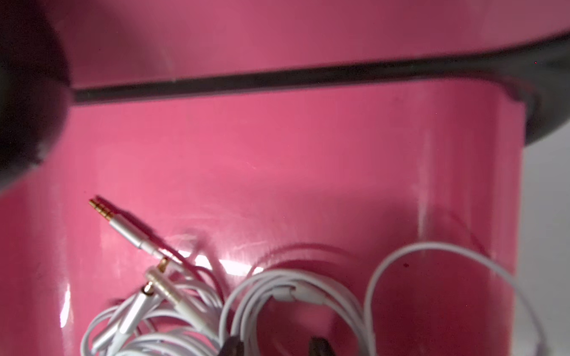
Please tell me the depth of the spot at (301, 161) as seen from the camera. -> The range from the camera to the spot at (301, 161) is 102 millimeters.
What's the range from the camera to the spot at (535, 217)? -> The distance from the camera to the spot at (535, 217) is 152 millimeters.
please estimate depth for the spot at (285, 311) -> The camera is separated from the spot at (285, 311) by 104 millimeters.
Range to the spot at (81, 256)? -> In this image, the depth of the spot at (81, 256) is roughly 115 millimeters.
Along the viewing direction, how far away is the spot at (286, 289)? -> The spot at (286, 289) lies at roughly 100 millimeters from the camera.
How far is the spot at (122, 351) from where the picture was taken? -> The range from the camera to the spot at (122, 351) is 103 millimeters.
